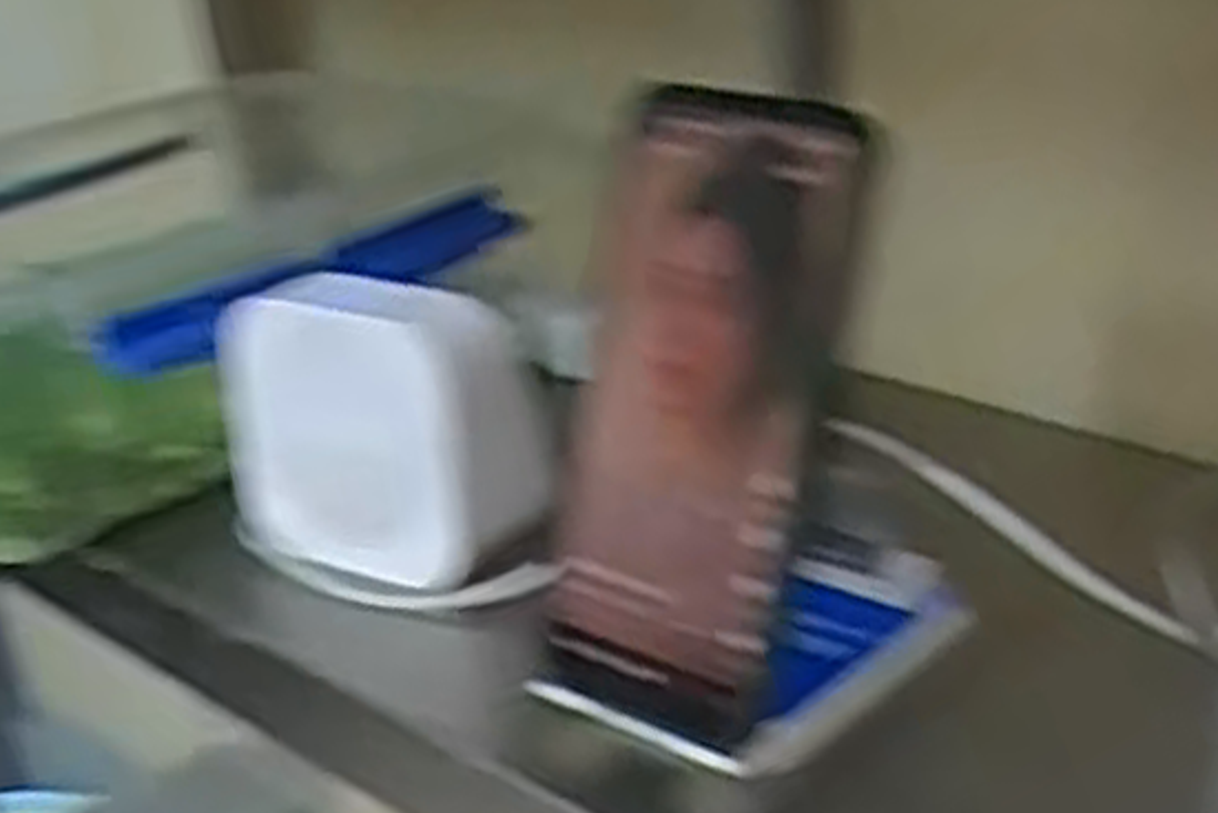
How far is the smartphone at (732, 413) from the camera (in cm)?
44.2
